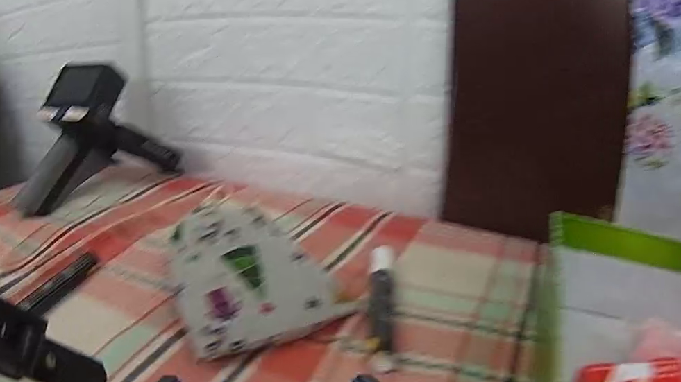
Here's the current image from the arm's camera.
<question>How wide does the pouch measure?</question>
<answer>roughly 89 mm</answer>
